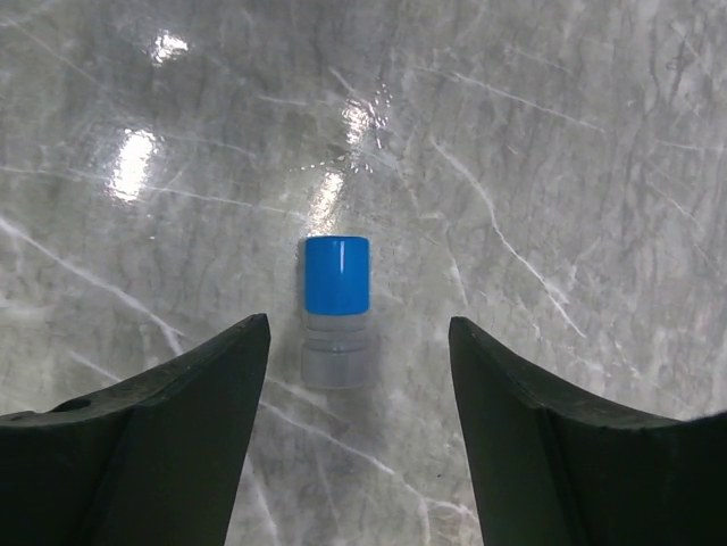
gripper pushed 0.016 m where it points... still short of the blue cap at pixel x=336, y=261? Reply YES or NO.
YES
